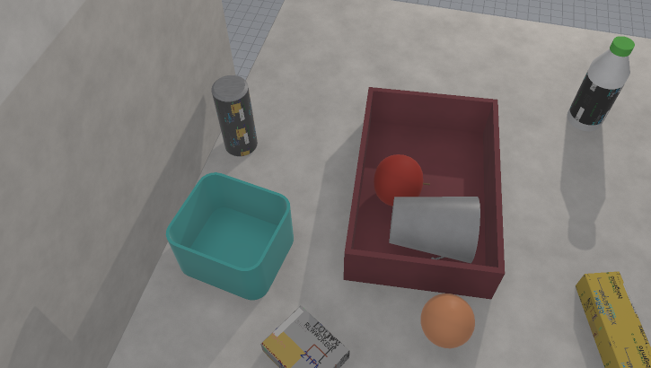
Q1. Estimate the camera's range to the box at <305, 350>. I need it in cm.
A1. Approximately 70.4 centimetres

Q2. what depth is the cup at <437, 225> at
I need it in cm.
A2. Approximately 74.3 centimetres

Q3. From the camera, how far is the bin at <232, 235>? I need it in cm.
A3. Approximately 82.8 centimetres

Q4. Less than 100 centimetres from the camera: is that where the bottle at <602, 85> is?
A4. Yes

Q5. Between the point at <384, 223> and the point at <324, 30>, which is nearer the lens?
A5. The point at <384, 223>

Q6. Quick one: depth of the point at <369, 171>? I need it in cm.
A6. Approximately 89.2 centimetres

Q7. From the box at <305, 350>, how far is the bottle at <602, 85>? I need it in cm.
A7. Approximately 58.6 centimetres

